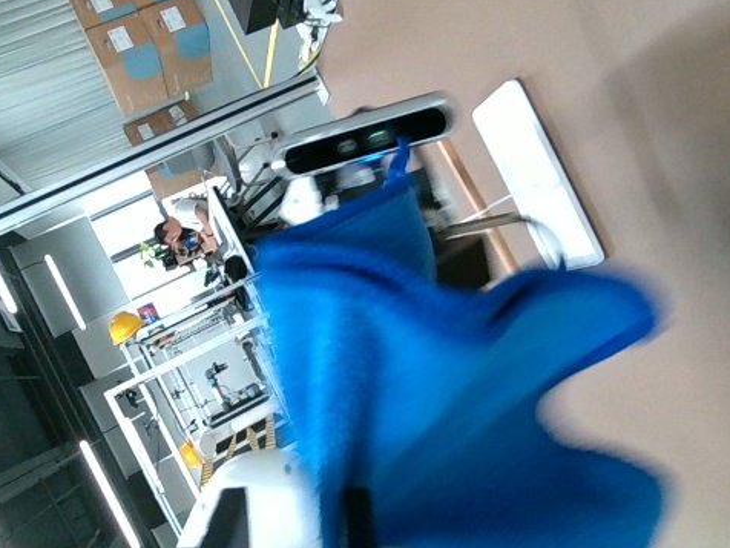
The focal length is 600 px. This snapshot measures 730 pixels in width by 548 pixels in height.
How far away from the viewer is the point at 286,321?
0.168 meters

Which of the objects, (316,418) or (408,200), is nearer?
(316,418)

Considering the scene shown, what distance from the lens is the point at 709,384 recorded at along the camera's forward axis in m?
0.661

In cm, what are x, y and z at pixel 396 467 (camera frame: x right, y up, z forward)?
(0.8, -5.3, 16.0)

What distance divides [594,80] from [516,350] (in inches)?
21.19

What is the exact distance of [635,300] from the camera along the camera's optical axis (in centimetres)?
17.7

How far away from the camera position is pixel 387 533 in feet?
0.516

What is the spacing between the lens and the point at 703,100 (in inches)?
20.69

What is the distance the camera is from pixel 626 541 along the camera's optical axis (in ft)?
0.539

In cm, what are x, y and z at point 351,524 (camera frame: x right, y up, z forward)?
(-0.3, -5.8, 13.5)

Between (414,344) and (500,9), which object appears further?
(500,9)

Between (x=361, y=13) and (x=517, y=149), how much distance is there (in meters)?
0.410

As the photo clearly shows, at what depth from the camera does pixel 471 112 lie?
0.844 metres

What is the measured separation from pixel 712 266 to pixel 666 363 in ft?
0.531

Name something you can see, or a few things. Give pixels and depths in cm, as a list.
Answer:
- towel (451, 393): 16.3 cm

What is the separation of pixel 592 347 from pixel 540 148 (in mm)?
602

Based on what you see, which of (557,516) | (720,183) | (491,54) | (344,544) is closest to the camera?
(344,544)

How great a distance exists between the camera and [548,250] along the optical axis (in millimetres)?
813
